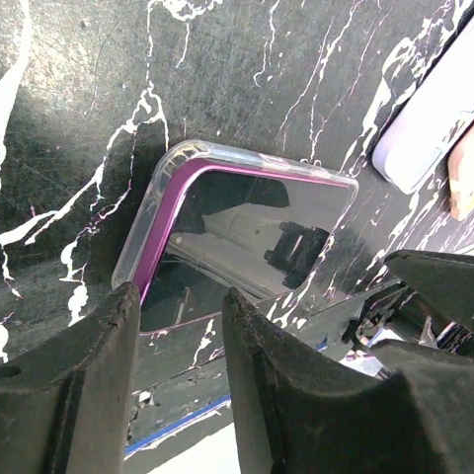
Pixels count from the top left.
Taken left-right from the claw, the lavender case seen at <241, 211> is located 2.5 cm right.
Along where the gripper points, the separation between its tips and the lavender case seen at <241, 211> is 4.2 cm.
